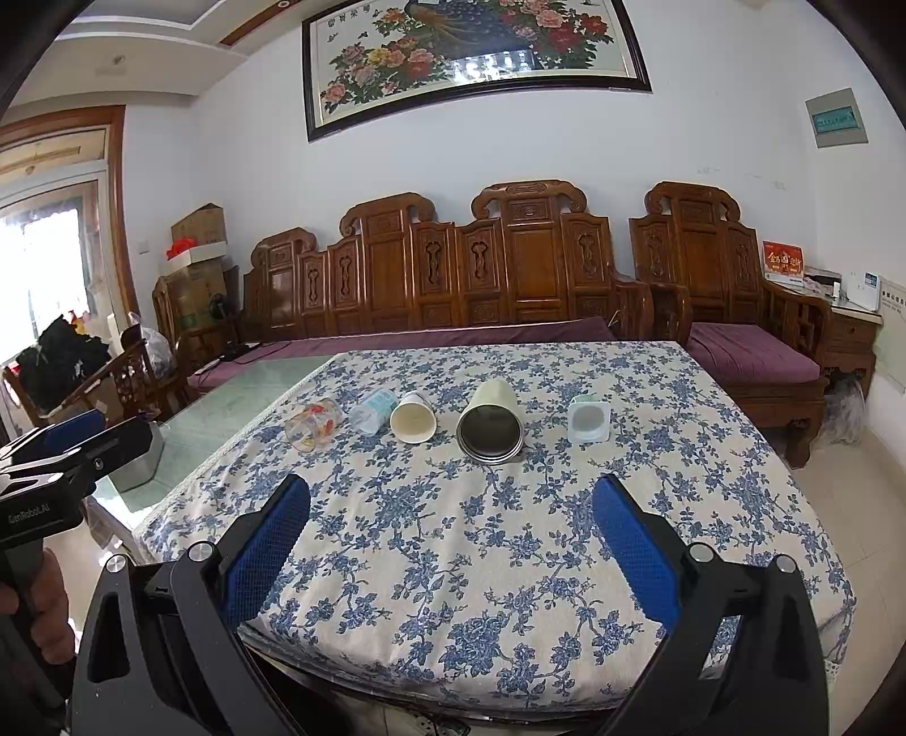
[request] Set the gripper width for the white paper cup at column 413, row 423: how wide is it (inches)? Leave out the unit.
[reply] 2.9
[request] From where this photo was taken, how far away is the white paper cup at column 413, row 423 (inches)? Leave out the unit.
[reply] 21.5
